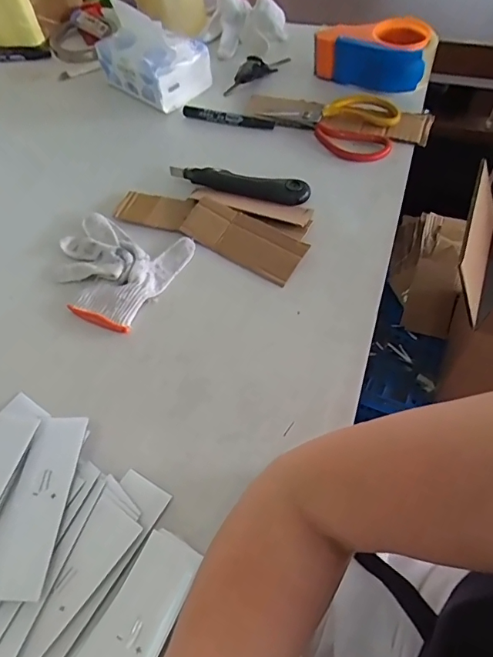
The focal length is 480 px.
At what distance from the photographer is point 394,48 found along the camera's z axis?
0.615 meters

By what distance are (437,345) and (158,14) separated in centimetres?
74.1

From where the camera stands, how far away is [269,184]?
56.0cm

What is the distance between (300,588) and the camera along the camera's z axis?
0.295 m

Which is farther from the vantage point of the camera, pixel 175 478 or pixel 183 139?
pixel 183 139

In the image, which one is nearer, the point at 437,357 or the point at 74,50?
the point at 74,50

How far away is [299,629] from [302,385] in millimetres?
195

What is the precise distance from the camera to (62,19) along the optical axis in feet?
2.677

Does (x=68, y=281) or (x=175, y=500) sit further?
(x=68, y=281)

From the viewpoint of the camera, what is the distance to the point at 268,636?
287mm

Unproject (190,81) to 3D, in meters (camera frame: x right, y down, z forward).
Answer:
(-0.078, -0.345, 0.666)

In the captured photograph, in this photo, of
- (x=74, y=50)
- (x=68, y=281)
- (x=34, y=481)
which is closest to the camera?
(x=34, y=481)

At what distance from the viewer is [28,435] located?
395mm

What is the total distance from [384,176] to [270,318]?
24.5 centimetres

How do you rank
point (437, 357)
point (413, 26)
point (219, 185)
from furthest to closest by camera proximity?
point (437, 357), point (413, 26), point (219, 185)

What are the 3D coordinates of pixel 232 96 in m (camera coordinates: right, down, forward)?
(-0.020, -0.325, 0.670)

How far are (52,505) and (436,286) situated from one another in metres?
0.787

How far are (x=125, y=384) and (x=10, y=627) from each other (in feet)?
0.648

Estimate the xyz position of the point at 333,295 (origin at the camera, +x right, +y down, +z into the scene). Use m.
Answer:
(0.087, -0.033, 0.479)

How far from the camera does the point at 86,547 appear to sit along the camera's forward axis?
0.348 meters

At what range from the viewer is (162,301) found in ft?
1.617

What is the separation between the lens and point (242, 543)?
0.980 feet

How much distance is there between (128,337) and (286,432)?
180 mm
